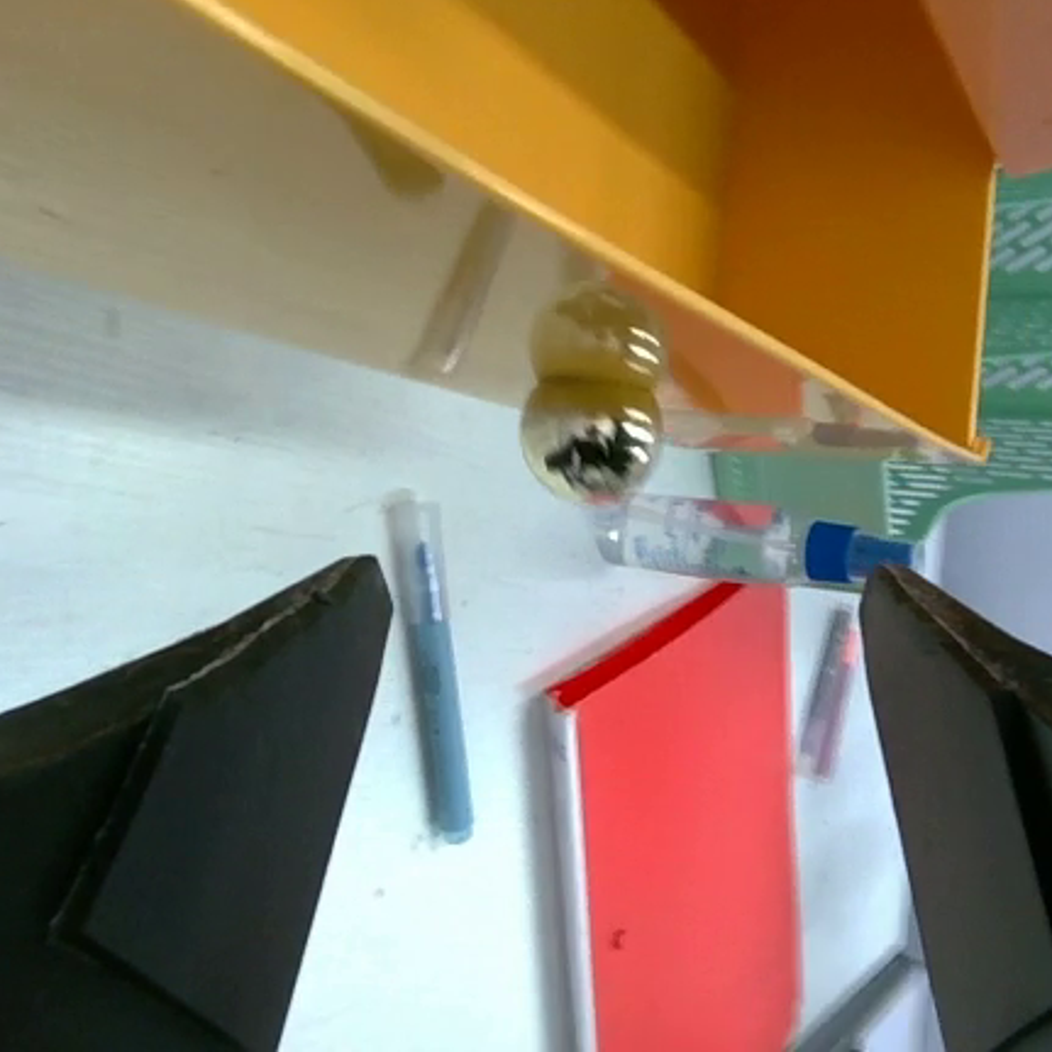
What is the longest measurement of the bottle near (x=691, y=538)? Report lengths in centimeters. 12.7 cm
Tell me the distance between the bottle near (x=691, y=538) and the blue pen near (x=416, y=521). Report lengths in centimeters. 11.5 cm
open gripper how much for the bottle near (x=691, y=538)? Report lengths in centimeters. 2.8 cm
Could you estimate how far the bottle near (x=691, y=538) is from the camera? Report lengths in centimeters. 37.8 cm
Which is the more faraway one, the red folder or the blue pen? The red folder
